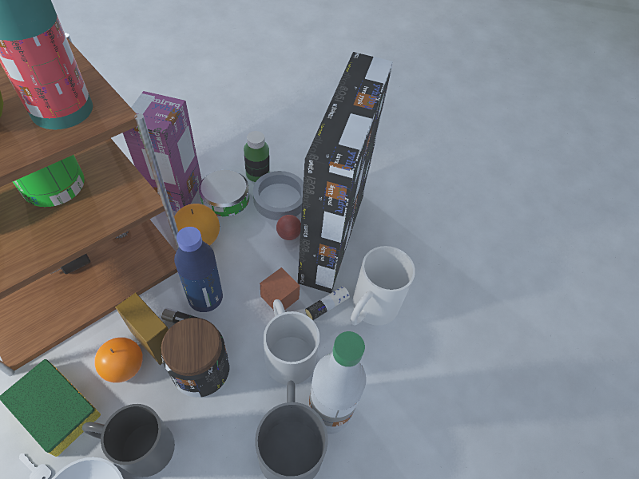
1. Determine whether the box @ (144, 324) is located at a distance greater than 80 cm from the camera. True or false?
False.
2. So how far is point (19, 185) from the box @ (144, 324), in cm? A rough figure will do.
23
3. Range to the cube @ (279, 289), in cm? A rough figure will do.
70
4. camera to point (339, 199) distance pls
Answer in cm. A rough figure will do.
56
5. I'd like the distance from the camera to the mug @ (386, 275). Answer in cm. A rough figure will do.
74
6. how far the sponge @ (49, 407) from the cube @ (279, 289)
Answer in cm. A rough figure will do.
33
